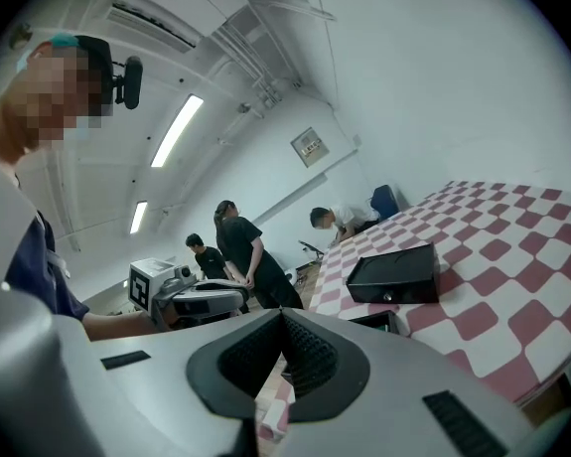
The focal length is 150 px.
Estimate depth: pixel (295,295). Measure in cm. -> 122.9 centimeters
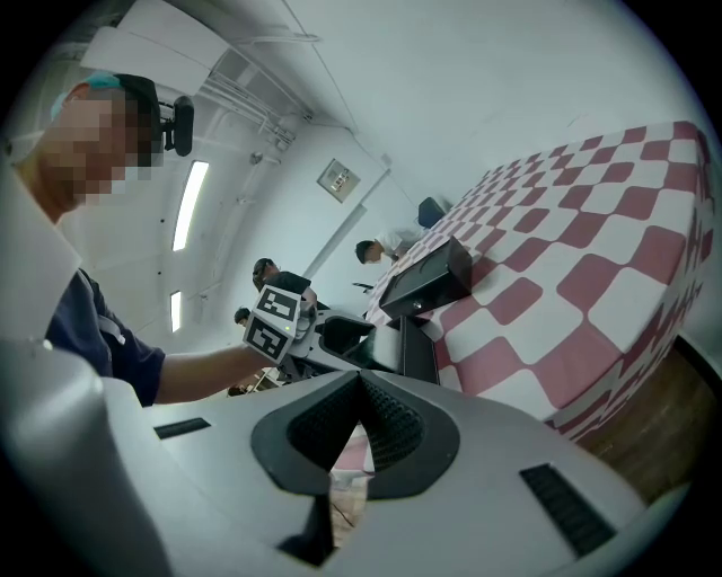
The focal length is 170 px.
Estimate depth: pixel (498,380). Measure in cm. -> 15.9 centimeters
